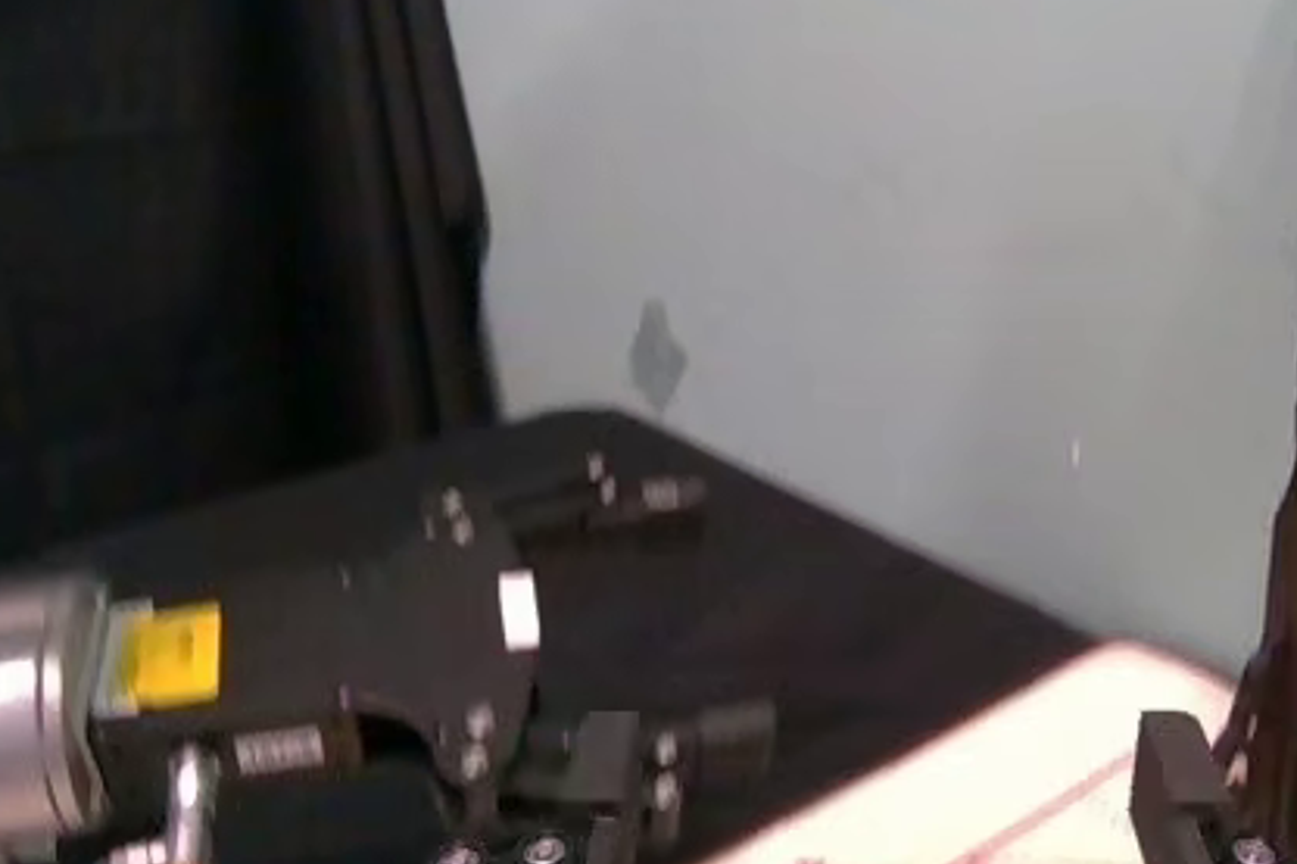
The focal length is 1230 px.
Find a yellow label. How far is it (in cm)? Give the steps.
Pixel: (169, 665)
Opposite edges: (123, 656), (219, 656)
Apparent size = 219 - 123 = 96 px
Actual size ≈ 2.1 cm
Distance from the camera = focal length * actual size / apparent size = 1230 * 2.1 / 96 = 26.9 cm
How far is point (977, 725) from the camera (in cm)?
46.4
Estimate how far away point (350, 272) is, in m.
0.89
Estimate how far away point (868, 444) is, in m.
0.63
